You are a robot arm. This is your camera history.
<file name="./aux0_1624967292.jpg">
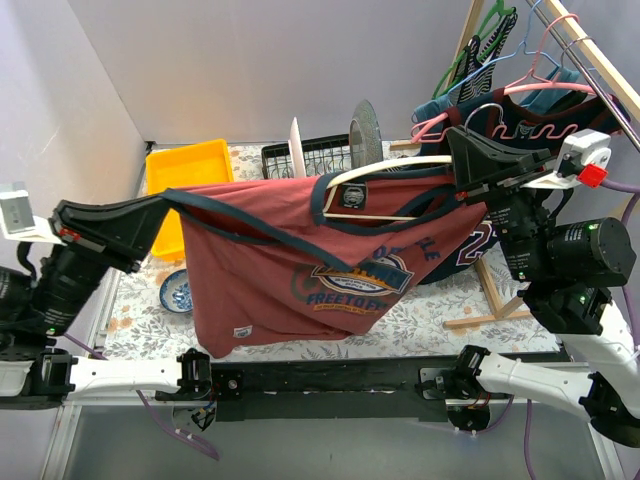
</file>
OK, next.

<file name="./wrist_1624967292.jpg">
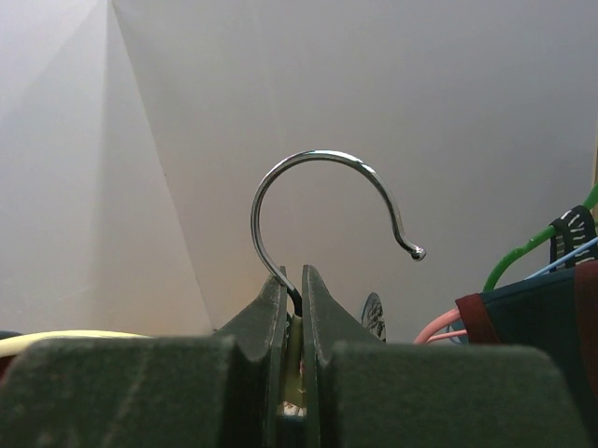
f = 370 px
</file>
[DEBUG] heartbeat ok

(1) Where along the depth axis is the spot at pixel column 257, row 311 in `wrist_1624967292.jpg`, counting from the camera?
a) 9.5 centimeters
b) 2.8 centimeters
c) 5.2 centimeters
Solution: a) 9.5 centimeters
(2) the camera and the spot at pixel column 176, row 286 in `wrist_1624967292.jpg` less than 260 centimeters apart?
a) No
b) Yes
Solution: b) Yes
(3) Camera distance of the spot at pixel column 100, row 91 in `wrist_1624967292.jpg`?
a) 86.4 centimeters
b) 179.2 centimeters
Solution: a) 86.4 centimeters
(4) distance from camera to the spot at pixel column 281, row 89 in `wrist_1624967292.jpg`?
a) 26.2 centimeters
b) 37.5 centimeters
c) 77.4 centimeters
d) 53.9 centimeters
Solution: c) 77.4 centimeters
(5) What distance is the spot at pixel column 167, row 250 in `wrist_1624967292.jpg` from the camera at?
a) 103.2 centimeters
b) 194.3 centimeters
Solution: a) 103.2 centimeters
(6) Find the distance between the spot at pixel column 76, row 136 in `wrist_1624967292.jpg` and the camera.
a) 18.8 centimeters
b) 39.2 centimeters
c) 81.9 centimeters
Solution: c) 81.9 centimeters
